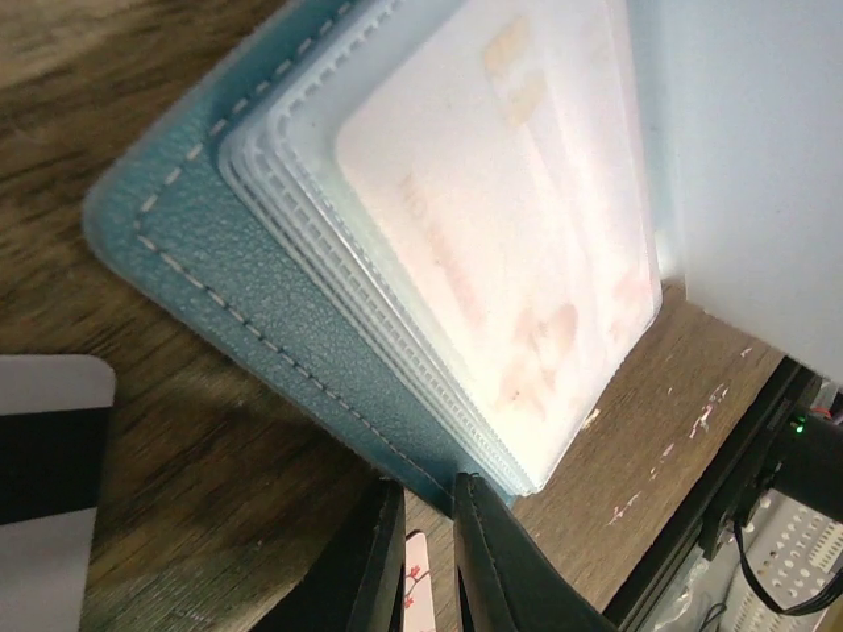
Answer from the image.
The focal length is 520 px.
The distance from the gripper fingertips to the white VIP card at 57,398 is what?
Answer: The gap is 64 millimetres.
